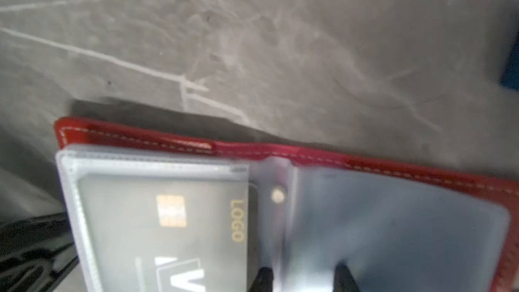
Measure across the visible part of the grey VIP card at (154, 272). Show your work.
Actual span ≈ 5.5 cm
Opposite edges: (98, 272), (246, 274)
Span in pixels = √((246 − 98)² + (274 − 272)²) = 148 px
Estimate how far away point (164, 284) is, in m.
0.094
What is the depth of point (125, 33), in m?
0.081
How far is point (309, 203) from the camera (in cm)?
8.4
